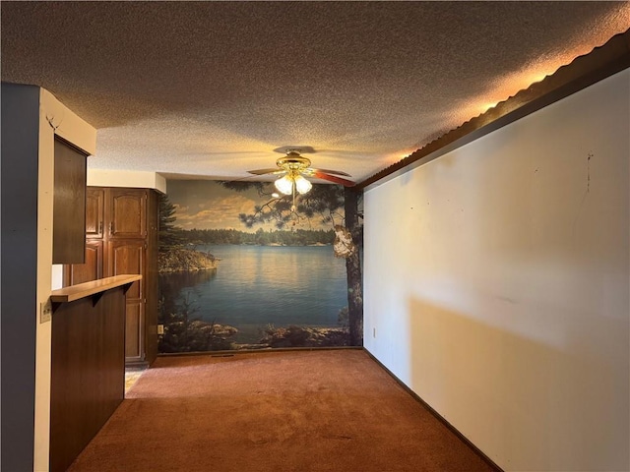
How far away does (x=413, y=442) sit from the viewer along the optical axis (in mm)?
2752

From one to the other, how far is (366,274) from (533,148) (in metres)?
3.34

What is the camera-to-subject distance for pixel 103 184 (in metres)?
4.37

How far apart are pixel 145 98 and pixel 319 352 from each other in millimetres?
3942

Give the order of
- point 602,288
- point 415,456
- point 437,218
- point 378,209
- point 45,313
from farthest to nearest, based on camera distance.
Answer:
point 378,209
point 437,218
point 415,456
point 45,313
point 602,288

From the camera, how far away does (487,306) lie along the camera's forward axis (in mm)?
2490

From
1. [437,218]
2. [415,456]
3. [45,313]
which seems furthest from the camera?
[437,218]

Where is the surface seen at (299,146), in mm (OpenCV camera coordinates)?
(-130, -770, 3248)

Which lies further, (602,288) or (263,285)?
(263,285)

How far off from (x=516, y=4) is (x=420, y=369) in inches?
117

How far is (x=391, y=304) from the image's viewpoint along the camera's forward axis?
14.1 feet

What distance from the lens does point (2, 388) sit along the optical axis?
6.40 feet

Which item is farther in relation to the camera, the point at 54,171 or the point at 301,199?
the point at 301,199

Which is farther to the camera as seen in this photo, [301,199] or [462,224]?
[301,199]

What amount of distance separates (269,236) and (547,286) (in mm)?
3790

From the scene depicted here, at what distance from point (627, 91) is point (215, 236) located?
14.8 ft

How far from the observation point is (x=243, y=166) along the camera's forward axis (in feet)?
13.6

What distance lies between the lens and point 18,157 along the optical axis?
1985 millimetres

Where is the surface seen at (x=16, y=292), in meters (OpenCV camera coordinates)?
(-1.56, 0.29, 1.98)

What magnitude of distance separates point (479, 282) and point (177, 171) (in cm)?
347

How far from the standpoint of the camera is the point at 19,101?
2.02 metres

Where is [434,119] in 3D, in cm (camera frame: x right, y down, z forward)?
(80, -78, 254)

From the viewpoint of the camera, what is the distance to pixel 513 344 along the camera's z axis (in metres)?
2.24
